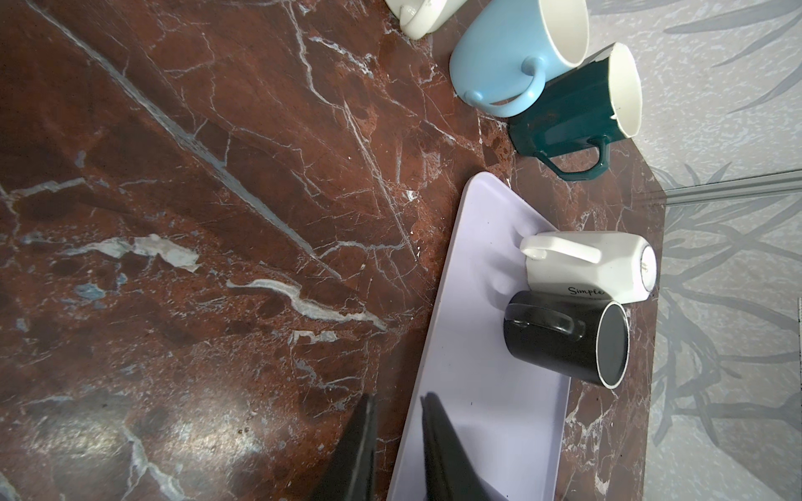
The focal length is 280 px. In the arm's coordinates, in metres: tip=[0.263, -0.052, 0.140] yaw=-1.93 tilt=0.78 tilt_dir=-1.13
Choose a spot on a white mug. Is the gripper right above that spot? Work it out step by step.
White mug: pixel (602, 265)
Where the gripper would land: (292, 336)
Error right in the image ≈ 0.286 m
Error up in the image ≈ 0.046 m
Image right, in the arm's axes = (cos(yaw), sin(yaw)) = (cos(-1.93), sin(-1.93)) = (-0.352, -0.936)
Image up, in the arm's axes = (-sin(yaw), cos(yaw)) = (0.936, -0.352)
Move = error right × image right + error up × image up = 0.286 × (-0.352, -0.936) + 0.046 × (0.936, -0.352) = (-0.058, -0.284) m
New position = tip + move = (0.263, -0.052) + (-0.058, -0.284) = (0.205, -0.336) m
Distance to move = √((-0.058)² + (-0.284)²) = 0.290 m
Lined up (within 0.02 m)? 0.290 ≥ 0.02, so no
